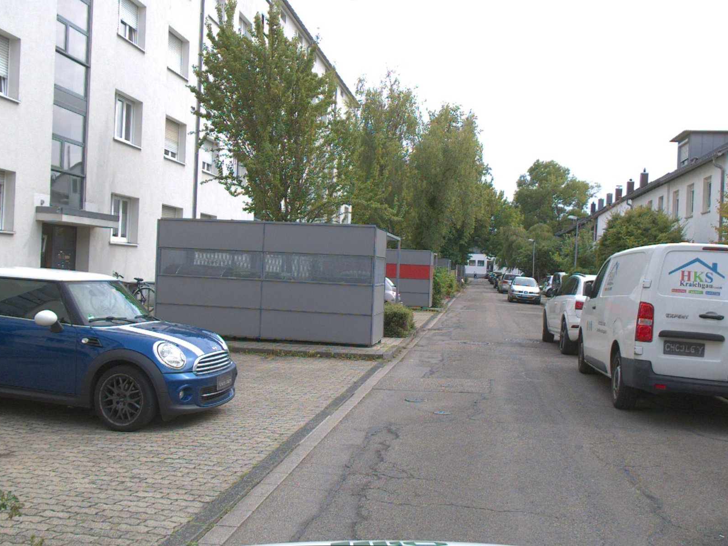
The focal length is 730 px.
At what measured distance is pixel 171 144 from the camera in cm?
2508

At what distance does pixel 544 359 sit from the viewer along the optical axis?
13406 mm

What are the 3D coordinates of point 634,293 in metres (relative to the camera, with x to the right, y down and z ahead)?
(3.13, 0.23, 8.56)

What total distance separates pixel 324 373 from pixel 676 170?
99.3 ft

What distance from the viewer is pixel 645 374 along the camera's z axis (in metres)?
7.99

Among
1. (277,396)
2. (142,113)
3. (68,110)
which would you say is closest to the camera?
(277,396)

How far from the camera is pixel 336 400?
8704mm

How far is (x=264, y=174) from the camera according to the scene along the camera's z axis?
1969 centimetres

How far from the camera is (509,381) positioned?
10599 mm

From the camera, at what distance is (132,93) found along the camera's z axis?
21.5 m

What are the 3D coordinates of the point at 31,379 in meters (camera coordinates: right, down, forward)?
(-3.27, 1.00, 7.16)

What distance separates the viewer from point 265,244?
14.6m

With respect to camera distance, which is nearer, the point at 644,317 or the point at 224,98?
the point at 644,317

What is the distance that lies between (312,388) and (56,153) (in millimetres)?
13473

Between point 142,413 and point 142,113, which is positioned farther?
point 142,113

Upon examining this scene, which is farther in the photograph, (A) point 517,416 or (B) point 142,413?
(A) point 517,416

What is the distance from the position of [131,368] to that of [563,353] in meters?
9.82

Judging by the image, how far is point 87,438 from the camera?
6.54 m

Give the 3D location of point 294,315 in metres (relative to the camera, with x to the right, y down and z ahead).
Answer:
(-1.38, 0.79, 14.49)

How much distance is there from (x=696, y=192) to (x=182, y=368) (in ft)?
97.8

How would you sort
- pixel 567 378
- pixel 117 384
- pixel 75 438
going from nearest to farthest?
pixel 75 438, pixel 117 384, pixel 567 378

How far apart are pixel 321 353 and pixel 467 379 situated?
11.5 feet

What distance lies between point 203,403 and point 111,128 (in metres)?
15.2
